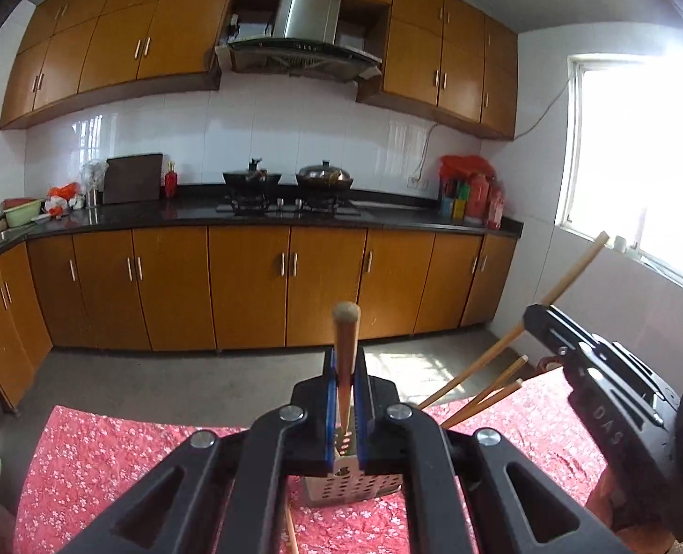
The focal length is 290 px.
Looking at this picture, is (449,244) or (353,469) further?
(449,244)

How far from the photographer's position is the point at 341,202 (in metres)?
1.772

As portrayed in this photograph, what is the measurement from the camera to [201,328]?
52.50 inches

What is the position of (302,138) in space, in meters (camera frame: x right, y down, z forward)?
(-0.246, -0.876, 1.660)

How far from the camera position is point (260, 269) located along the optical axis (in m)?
1.316

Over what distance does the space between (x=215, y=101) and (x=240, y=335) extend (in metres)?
1.405

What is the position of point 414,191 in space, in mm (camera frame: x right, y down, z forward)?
(536, -638, 2026)

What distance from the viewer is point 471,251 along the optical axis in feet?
5.443

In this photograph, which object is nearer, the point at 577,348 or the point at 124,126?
the point at 577,348

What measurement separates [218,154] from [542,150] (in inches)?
83.13

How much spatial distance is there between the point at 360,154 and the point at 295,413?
76.47 inches

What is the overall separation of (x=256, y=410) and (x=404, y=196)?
1.686 metres

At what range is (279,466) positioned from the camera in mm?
57

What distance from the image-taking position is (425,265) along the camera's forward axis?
159.9 cm

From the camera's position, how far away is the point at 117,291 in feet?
3.624

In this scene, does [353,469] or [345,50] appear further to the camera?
[345,50]

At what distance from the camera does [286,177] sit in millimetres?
1721

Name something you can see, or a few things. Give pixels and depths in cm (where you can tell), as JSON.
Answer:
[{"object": "perforated holder", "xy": [350, 489], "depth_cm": 27.6}, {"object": "desk", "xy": [112, 459]}, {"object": "round wooden chopstick", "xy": [346, 347]}]
